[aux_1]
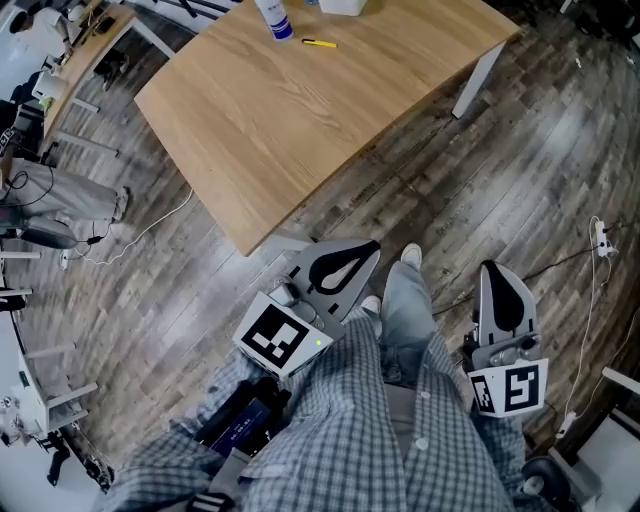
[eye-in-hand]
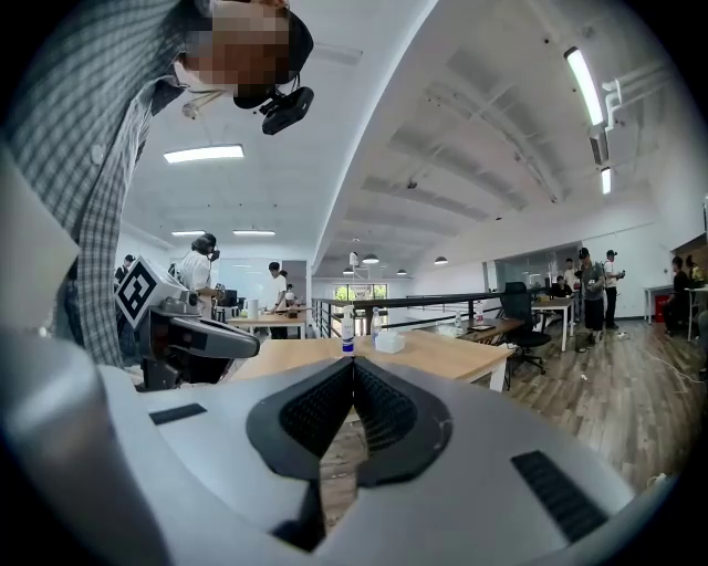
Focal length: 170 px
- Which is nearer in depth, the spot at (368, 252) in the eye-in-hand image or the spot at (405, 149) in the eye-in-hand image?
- The spot at (405, 149) in the eye-in-hand image.
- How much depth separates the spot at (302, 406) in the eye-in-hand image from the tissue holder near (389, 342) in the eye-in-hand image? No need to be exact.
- 0.8 m.
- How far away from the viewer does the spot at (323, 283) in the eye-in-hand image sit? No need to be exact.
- 6.3 m.
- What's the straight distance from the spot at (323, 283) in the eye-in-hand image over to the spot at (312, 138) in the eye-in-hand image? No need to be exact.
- 4.7 m.
